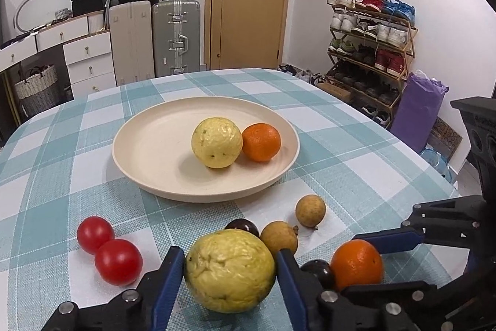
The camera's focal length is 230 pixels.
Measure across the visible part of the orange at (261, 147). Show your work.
True size: about 4.8 cm
Opposite edges: (261, 123), (261, 163)
Size in pixels = 163 - 123 = 40 px
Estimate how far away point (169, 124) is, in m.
0.315
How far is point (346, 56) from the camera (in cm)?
156.3
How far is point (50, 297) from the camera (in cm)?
13.7
